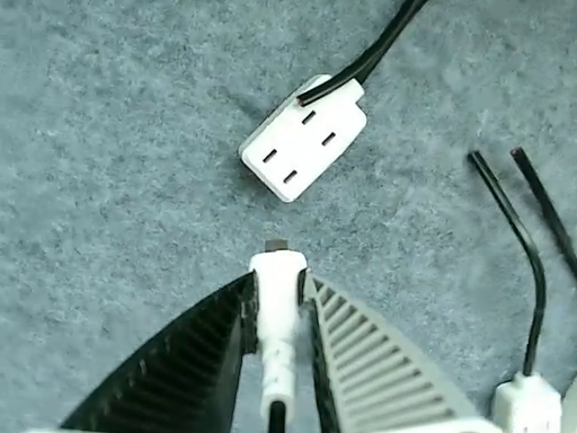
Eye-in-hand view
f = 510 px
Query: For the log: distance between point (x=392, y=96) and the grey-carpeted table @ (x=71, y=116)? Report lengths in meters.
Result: ~0.138 m
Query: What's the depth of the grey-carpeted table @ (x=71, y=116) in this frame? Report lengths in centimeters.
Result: Somewhere near 21.5 cm.
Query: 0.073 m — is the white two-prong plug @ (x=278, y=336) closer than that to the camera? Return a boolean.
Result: false
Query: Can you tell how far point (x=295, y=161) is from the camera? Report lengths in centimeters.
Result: Point (x=295, y=161) sits about 20.9 cm away.
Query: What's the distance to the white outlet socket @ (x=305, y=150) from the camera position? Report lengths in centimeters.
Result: Maybe 20.9 cm.
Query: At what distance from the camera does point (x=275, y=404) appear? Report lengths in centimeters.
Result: I'd estimate 11.3 cm.
